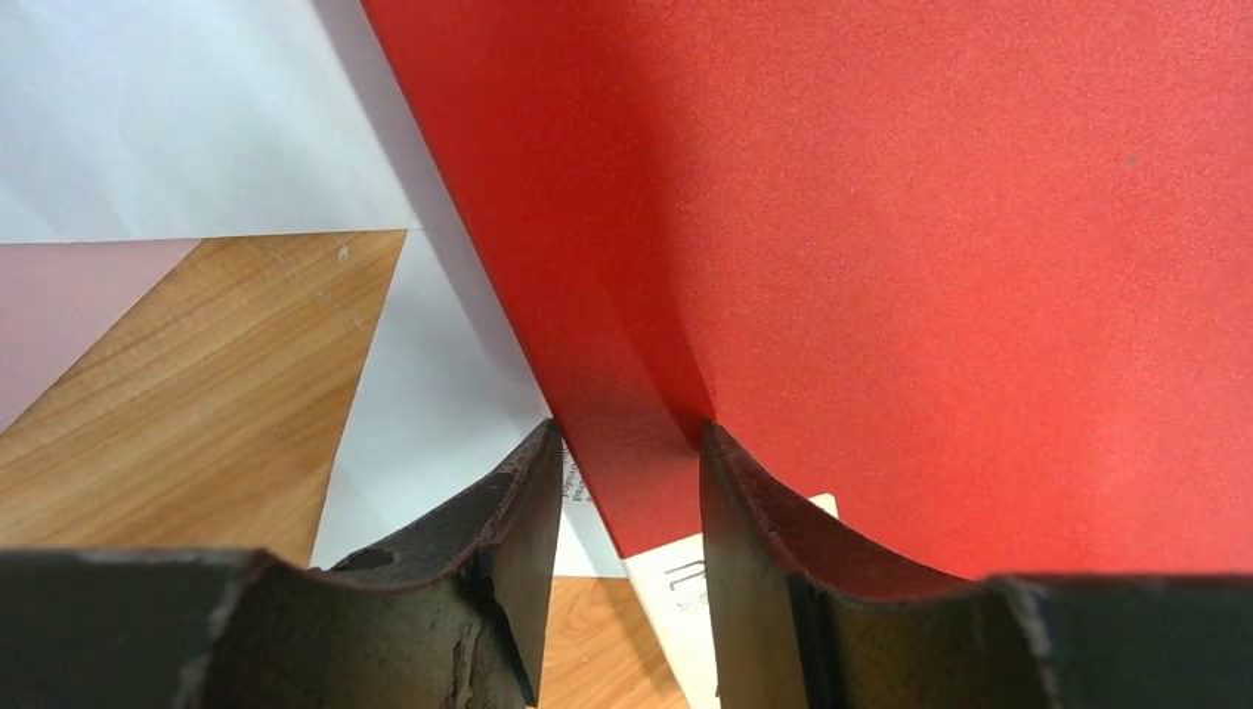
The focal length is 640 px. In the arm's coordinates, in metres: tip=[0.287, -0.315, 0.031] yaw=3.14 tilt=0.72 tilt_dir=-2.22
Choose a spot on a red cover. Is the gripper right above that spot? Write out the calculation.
Red cover: pixel (859, 225)
Going straight down, the gripper lands at: (631, 435)
Error right in the picture ≈ 0.044 m
Error up in the picture ≈ 0.049 m
Picture right, in the arm's axes = (cos(yaw), sin(yaw)) = (cos(3.14), sin(3.14)) = (-1.000, 0.002)
Picture up, in the arm's axes = (-sin(yaw), cos(yaw)) = (-0.002, -1.000)
Move = error right × picture right + error up × picture up = 0.044 × (-1.000, 0.002) + 0.049 × (-0.002, -1.000) = (-0.044, -0.049) m
Target = tip + move = (0.287, -0.315) + (-0.044, -0.049) = (0.243, -0.364) m
Distance to move = √((-0.044)² + (-0.049)²) = 0.066 m
Lined up (within 0.02 m)? 0.066 ≥ 0.02, so no
